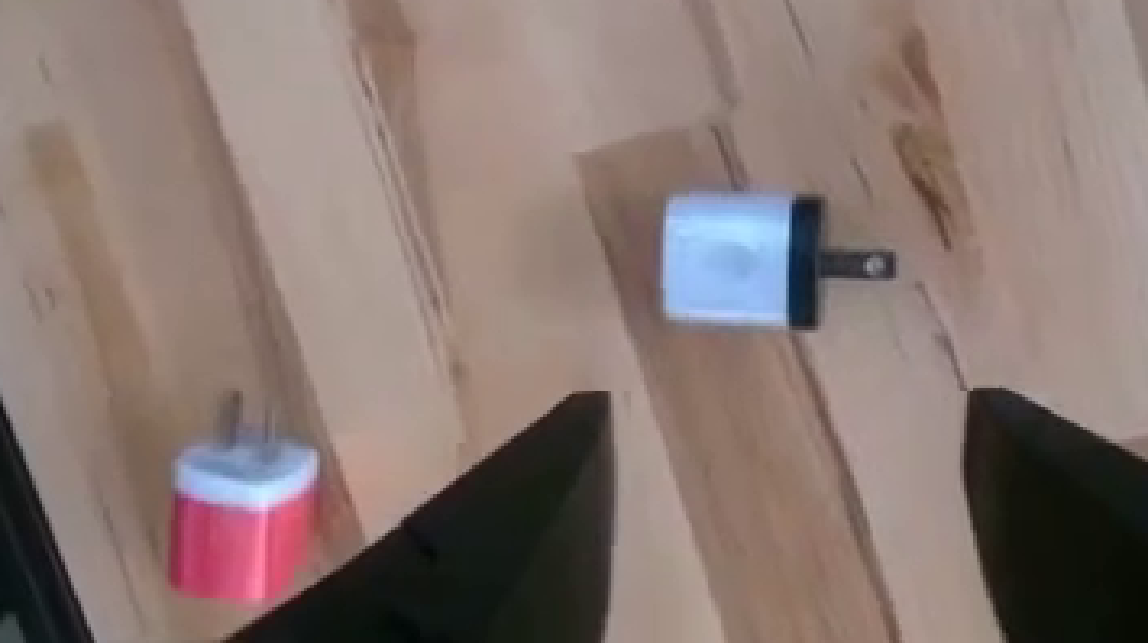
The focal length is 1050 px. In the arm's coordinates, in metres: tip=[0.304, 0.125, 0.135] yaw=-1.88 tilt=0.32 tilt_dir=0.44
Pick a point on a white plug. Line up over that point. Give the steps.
White plug: at (745, 266)
Where the gripper would land: (888, 254)
Gap right in the picture: about -0.028 m
Gap up in the picture: about -0.001 m
Picture right, in the arm's axes = (cos(yaw), sin(yaw)) = (cos(-1.88), sin(-1.88)) = (-0.304, -0.953)
Picture up, in the arm's axes = (-sin(yaw), cos(yaw)) = (0.953, -0.304)
Move = gap right * picture right + gap up * picture up = -0.028 * (-0.304, -0.953) + (-0.001) * (0.953, -0.304) = (0.008, 0.027) m
Target = tip + move = (0.304, 0.125) + (0.008, 0.027) = (0.312, 0.152) m
Length of the move = sqrt(0.008^2 + 0.027^2) = 0.028 m
Lined up before the move (within 0.02 m)? 0.028 >= 0.02, so no
